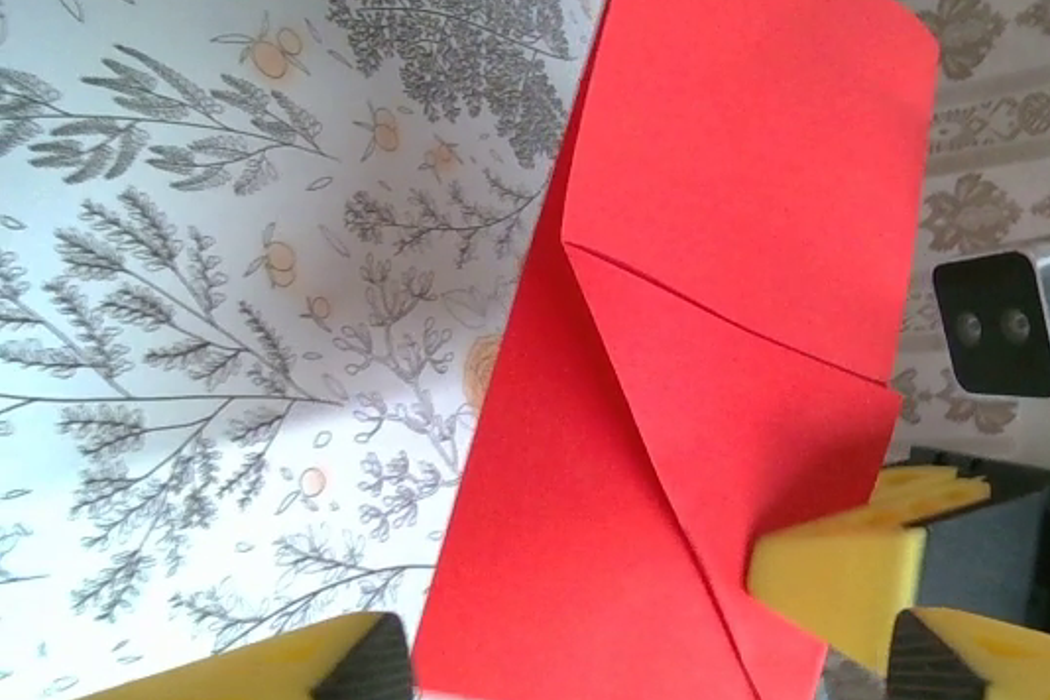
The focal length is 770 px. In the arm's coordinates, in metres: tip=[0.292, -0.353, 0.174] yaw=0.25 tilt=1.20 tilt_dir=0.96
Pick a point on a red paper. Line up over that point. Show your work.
Red paper: at (691, 402)
Where the gripper would land: (12, 596)
Offset right in the image ≈ 0.071 m
Offset up in the image ≈ 0.041 m
Image right, in the arm's axes = (cos(yaw), sin(yaw)) = (cos(0.25), sin(0.25)) = (0.969, 0.247)
Image up, in the arm's axes = (-sin(yaw), cos(yaw)) = (-0.247, 0.969)
Move = offset right · image right + offset up · image up = 0.071 · (0.969, 0.247) + 0.041 · (-0.247, 0.969) = (0.059, 0.057) m
Goal = tip + move = (0.292, -0.353) + (0.059, 0.057) = (0.351, -0.296) m
Distance to move = √(0.059² + 0.057²) = 0.082 m
Lined up already (within 0.02 m)? 0.082 ≥ 0.02, so no
